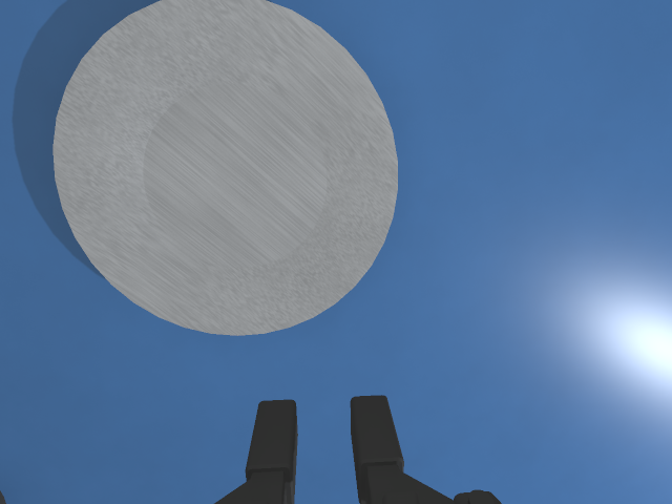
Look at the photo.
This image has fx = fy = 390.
Is the plate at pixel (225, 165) positioned less than 0.3 metres from the arm's fingertips? Write 1 for yes and 0 for no. 1
Is point (350, 165) positioned less than 0.39 metres from the arm's fingertips? Write 1 for yes and 0 for no. 1
Is point (390, 15) positioned less than 0.4 metres from the arm's fingertips? Write 1 for yes and 0 for no. 1
Is point (51, 214) positioned less than 0.37 metres from the arm's fingertips? Write 1 for yes and 0 for no. 1
